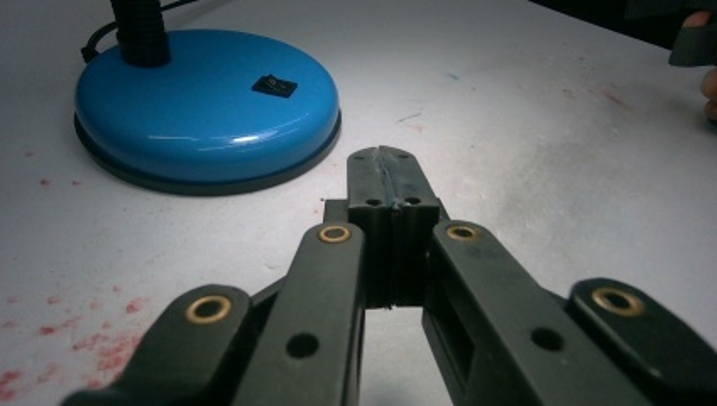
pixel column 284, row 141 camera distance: 0.180 meters
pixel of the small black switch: column 276, row 83
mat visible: no
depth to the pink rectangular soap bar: can't see any pink rectangular soap bar
